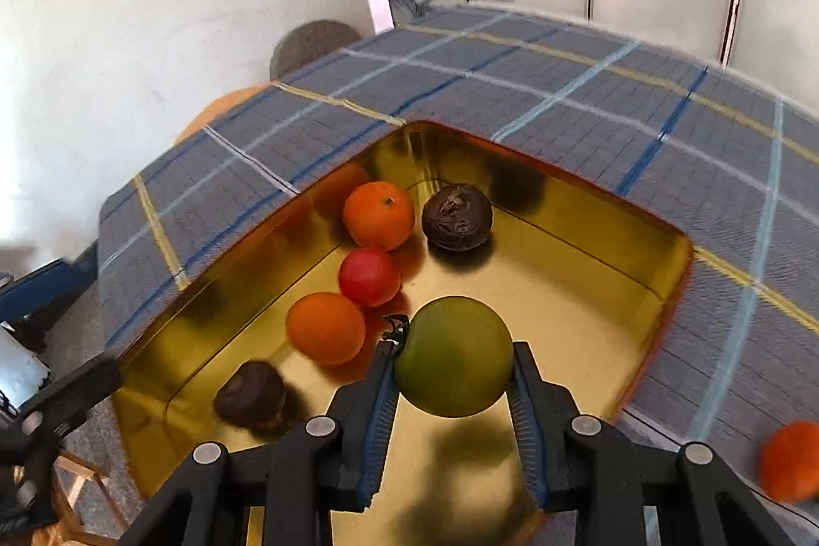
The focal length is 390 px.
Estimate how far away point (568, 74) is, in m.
0.350
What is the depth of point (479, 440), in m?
0.150
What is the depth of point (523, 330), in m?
0.181
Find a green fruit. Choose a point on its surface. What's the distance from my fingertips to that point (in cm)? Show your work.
Where the fingertips would meet: at (455, 360), depth ≈ 12.9 cm
Green fruit: at (453, 364), depth ≈ 10.1 cm
Forward = object depth − fingertip depth = 10.1 − 12.9 = -2.8 cm
Right of the fingertips ≈ -0.1 cm
Down from the fingertips ≈ -0.7 cm
Total distance = √(forward² + right² + down²) = √((-2.8)² + (-0.1)² + (-0.7)²) = 2.9 cm
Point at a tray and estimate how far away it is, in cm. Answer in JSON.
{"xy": [582, 273], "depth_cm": 19.5}
